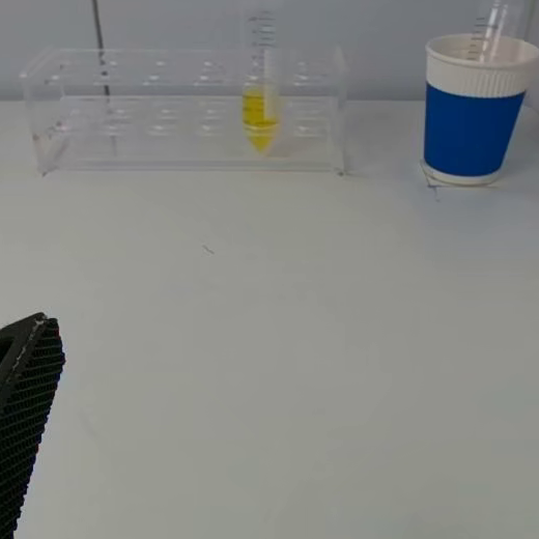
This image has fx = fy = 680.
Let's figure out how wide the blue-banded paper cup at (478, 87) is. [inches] 2.5
